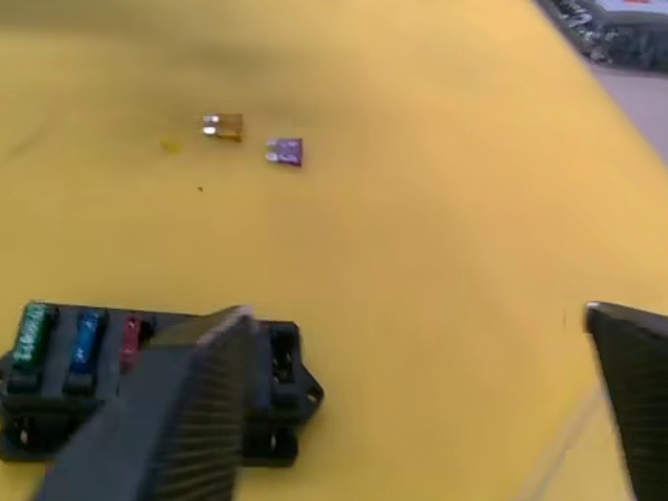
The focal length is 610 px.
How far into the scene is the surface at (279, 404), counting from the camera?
The distance between the lens and the surface at (279, 404) is 193 mm.
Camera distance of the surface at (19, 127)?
The distance from the camera to the surface at (19, 127) comes out to 276 mm.
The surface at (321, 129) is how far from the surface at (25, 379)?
A string stretched from the surface at (25, 379) to the surface at (321, 129) would measure 201 mm.
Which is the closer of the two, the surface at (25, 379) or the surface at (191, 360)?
Comparing the surface at (25, 379) and the surface at (191, 360), the smaller distance from the camera belongs to the surface at (191, 360).
